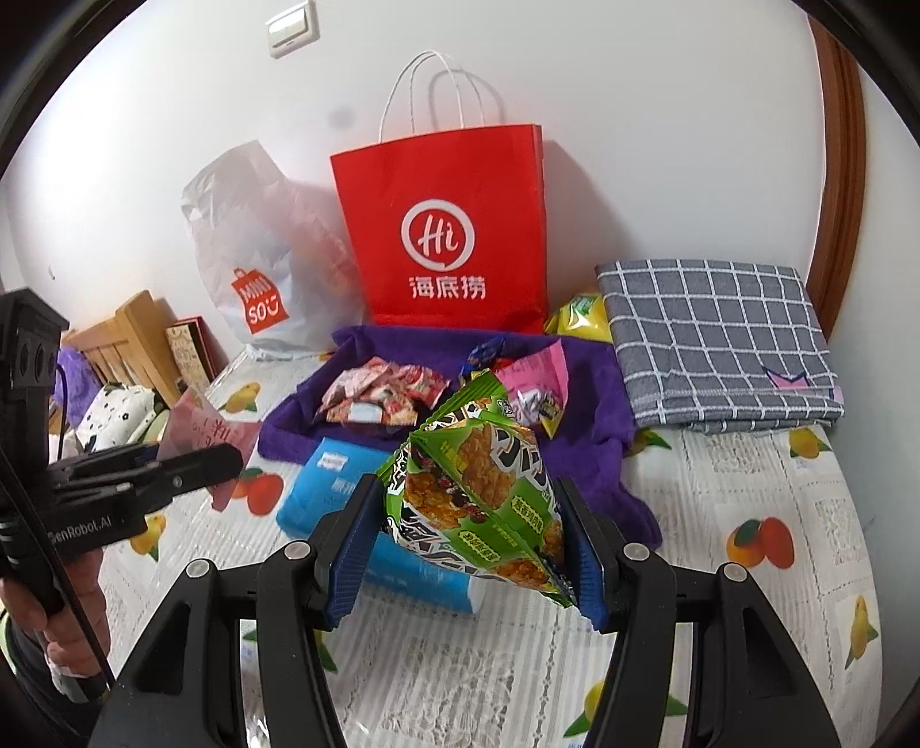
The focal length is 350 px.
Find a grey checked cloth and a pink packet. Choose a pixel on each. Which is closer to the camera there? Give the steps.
Grey checked cloth: pixel (720, 346), depth: about 34.0 cm
Pink packet: pixel (535, 382), depth: about 29.7 cm
Compare the depths: 29.7 < 34.0
Closer: pink packet
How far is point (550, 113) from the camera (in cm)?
33.2
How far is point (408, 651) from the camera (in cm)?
19.5
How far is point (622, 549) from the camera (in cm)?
7.5
